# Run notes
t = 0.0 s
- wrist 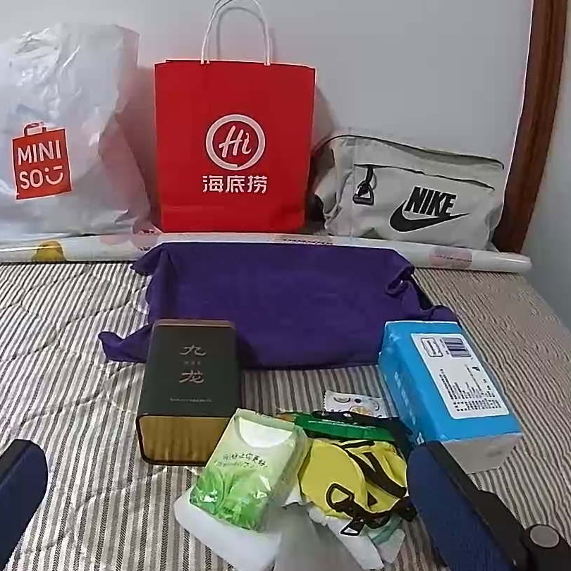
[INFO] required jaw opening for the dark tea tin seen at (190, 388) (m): 0.08
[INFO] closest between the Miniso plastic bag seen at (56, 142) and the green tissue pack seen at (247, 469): green tissue pack
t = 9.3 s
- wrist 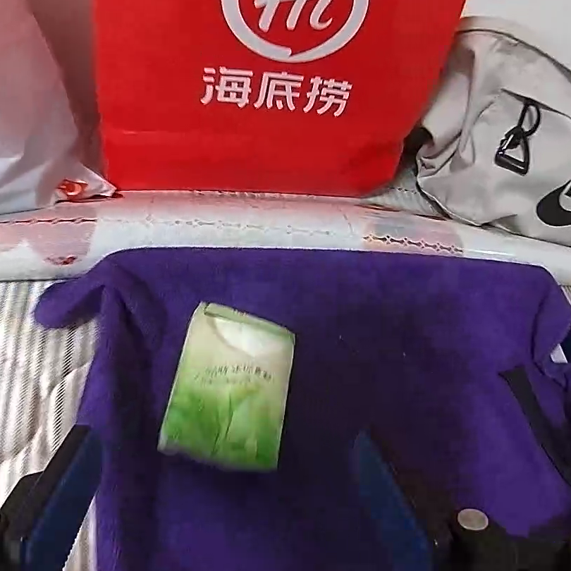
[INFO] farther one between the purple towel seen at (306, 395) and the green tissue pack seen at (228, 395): purple towel
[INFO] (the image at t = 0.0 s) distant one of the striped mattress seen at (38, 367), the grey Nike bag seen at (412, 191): grey Nike bag
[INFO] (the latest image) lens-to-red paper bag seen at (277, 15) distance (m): 0.20
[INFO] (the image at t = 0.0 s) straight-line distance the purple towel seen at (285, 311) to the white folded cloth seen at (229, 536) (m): 0.31
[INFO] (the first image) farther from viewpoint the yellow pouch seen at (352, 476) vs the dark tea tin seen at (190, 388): dark tea tin
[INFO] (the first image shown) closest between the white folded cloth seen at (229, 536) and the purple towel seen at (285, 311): white folded cloth
